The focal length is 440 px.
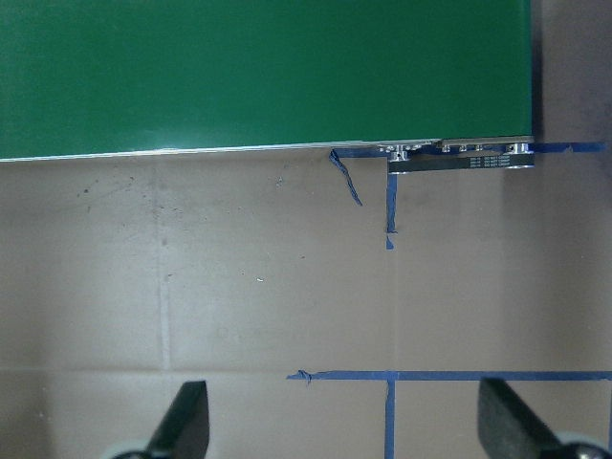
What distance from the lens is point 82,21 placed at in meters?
0.402

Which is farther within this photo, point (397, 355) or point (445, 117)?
point (397, 355)

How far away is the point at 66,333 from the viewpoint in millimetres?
497

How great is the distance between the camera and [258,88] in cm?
39.5

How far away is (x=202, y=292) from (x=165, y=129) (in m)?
0.179

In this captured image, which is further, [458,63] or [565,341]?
[565,341]

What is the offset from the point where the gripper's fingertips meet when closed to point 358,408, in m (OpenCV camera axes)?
(0.043, 0.138, 0.324)

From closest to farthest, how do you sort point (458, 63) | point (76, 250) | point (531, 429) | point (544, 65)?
point (531, 429) < point (458, 63) < point (544, 65) < point (76, 250)

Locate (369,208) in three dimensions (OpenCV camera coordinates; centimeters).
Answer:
(6.5, -2.2, 46.7)

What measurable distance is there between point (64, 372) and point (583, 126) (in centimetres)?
61.7

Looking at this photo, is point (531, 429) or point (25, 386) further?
point (25, 386)

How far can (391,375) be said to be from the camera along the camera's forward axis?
0.479 m

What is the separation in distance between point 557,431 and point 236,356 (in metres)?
0.355

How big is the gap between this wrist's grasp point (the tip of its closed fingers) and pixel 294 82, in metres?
0.300

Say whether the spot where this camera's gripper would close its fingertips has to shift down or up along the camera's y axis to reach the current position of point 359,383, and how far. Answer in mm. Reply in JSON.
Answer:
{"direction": "down", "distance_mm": 110}

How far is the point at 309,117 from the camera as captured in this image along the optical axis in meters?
0.393

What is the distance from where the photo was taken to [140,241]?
484 millimetres

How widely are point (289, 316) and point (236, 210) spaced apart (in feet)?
0.416

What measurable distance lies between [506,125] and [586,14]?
0.172 meters

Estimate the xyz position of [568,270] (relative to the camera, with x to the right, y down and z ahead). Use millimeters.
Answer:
(270, 42, 461)

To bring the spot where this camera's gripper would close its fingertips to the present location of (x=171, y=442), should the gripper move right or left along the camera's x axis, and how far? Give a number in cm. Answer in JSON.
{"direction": "left", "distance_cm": 4.6}

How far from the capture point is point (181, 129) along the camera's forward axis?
0.401m

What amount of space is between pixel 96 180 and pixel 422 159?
34.2 centimetres

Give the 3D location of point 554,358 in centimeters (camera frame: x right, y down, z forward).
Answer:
(26.0, 13.6, 46.8)

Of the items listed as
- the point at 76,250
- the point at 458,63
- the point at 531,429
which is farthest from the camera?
the point at 76,250

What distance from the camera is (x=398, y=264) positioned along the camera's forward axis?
1.543ft

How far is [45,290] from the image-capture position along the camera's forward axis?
49.5cm
